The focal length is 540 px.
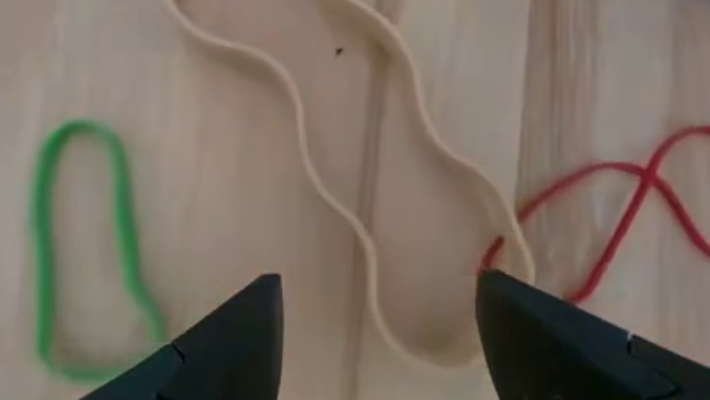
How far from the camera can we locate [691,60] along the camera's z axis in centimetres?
17.6

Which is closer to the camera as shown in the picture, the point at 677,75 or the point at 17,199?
the point at 17,199

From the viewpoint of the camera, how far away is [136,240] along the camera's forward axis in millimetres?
152

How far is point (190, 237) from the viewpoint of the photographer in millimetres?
154

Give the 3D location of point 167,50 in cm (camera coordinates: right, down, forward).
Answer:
(-5.6, -4.4, 15.5)

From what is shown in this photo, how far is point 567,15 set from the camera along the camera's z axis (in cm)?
17.1

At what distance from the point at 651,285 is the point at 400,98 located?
0.098 m

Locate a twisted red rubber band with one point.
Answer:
(689, 227)

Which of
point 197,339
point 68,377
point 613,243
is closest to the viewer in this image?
point 197,339

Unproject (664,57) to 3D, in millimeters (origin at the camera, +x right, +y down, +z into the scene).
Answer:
(99, -46, 174)

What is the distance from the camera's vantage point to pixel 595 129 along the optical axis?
0.170m

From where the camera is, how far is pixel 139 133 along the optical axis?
0.153 m

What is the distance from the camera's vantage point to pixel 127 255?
0.495ft

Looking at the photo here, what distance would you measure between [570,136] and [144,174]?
0.130 m

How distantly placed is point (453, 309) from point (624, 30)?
104mm

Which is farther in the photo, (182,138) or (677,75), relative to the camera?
(677,75)

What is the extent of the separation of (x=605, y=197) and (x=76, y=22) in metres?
0.169

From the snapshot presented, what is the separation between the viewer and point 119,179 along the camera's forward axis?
15.2 cm
